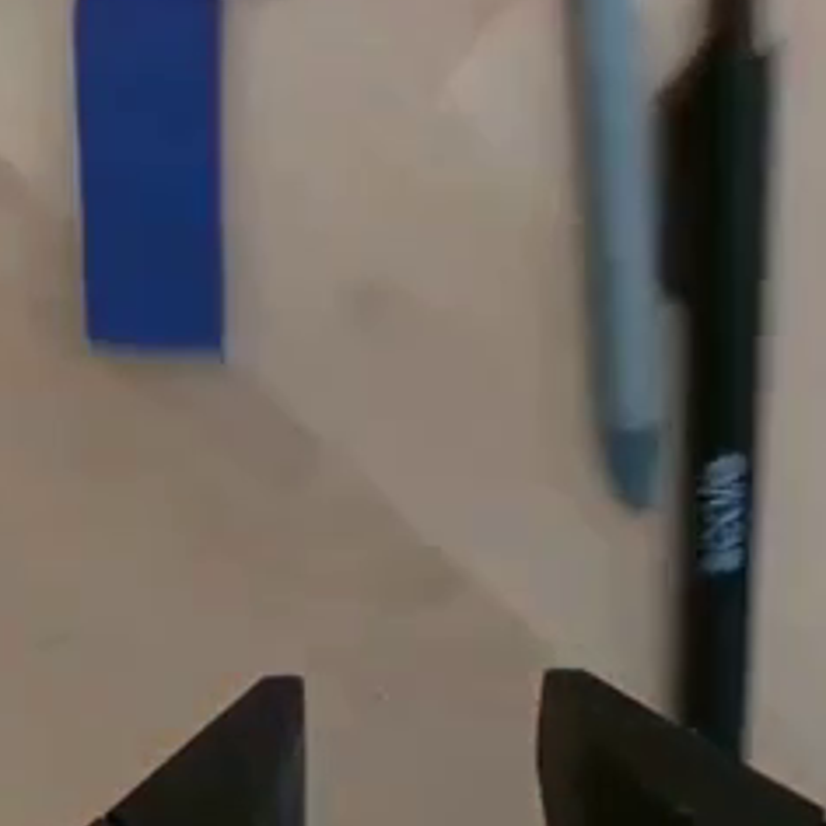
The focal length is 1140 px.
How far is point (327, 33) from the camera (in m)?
0.153
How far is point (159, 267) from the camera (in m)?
0.161
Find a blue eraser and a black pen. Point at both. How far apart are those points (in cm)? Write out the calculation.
Blue eraser: at (145, 22), depth ≈ 15.0 cm
Black pen: at (719, 96), depth ≈ 15.4 cm
Difference across the image ≈ 7.8 cm
Depth difference = 15.4 − 15.0 = 0.4 cm
Straight-line distance = √(difference across the image² + depth difference²) = √(7.8² + 0.4²) = 7.8 cm
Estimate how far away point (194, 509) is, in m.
0.179
